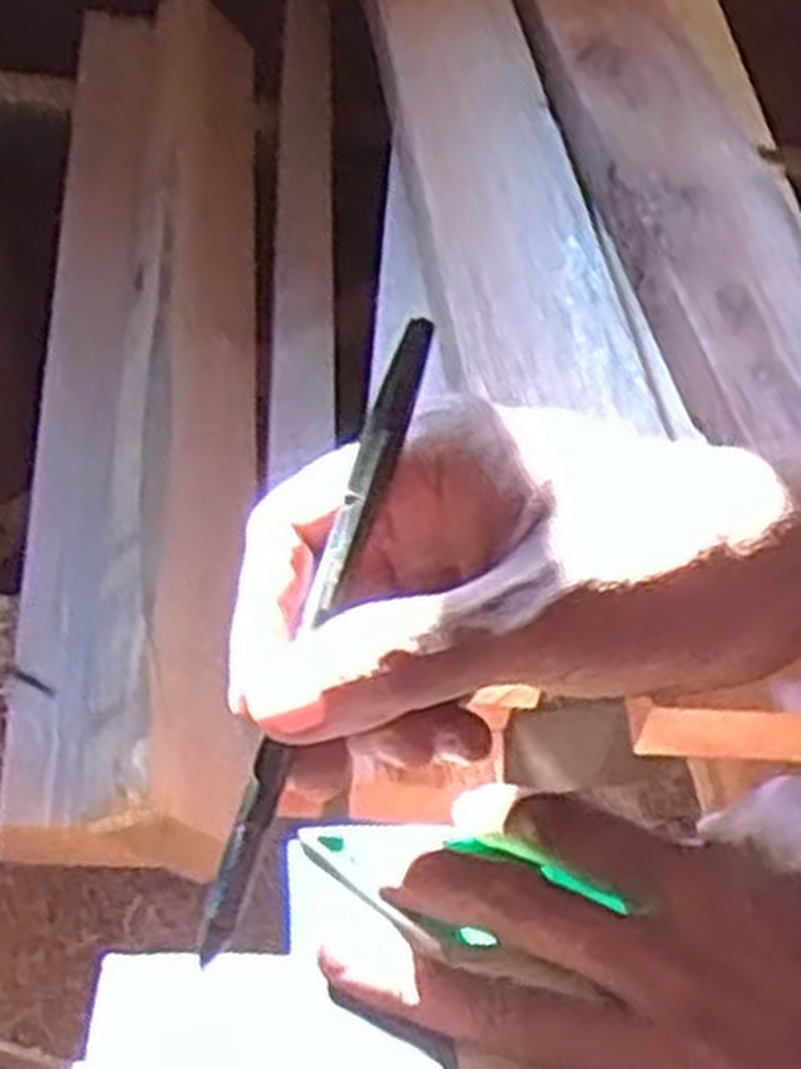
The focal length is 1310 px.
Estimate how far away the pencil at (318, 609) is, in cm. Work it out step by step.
Edge pixels: (422, 316), (205, 963)
Real size parallel to the image plane ≈ 14.9 cm
Size in pixels = √((422 - 205)² + (963 - 316)²) = 682 px
Depth = focal length · real size / size in pixels = 1310 · 14.9 / 682 = 28.6 cm
